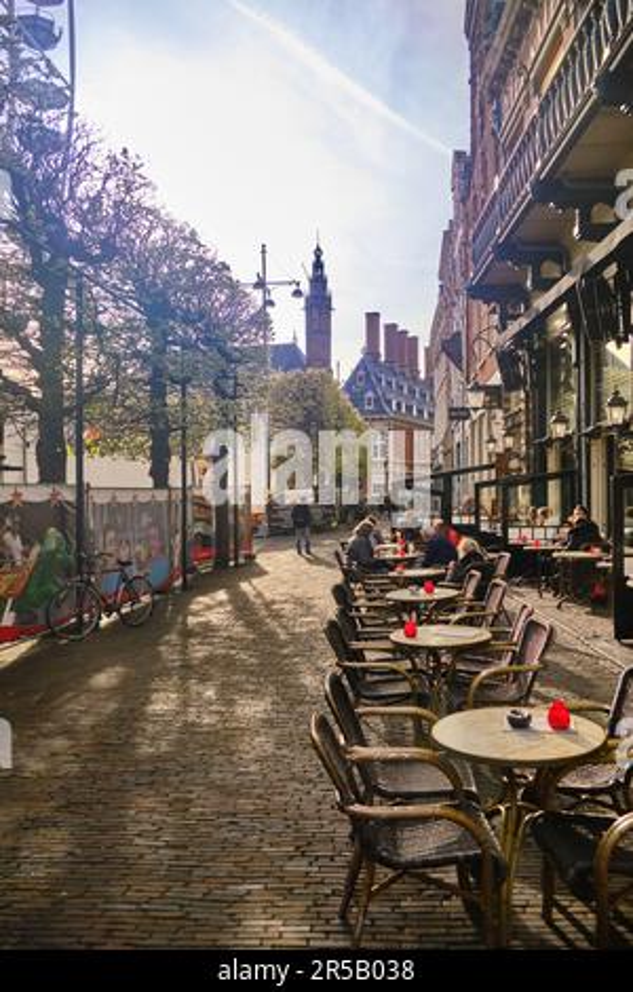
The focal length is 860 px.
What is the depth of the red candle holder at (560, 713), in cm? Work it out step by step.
Edge pixels: (558, 699), (558, 731)
True span ≈ 15.1 cm
Span in pixels = 731 - 699 = 32 px
Distance from the camera = focal length · true span / span in pixels = 860 · 15.1 / 32 = 405.8 cm
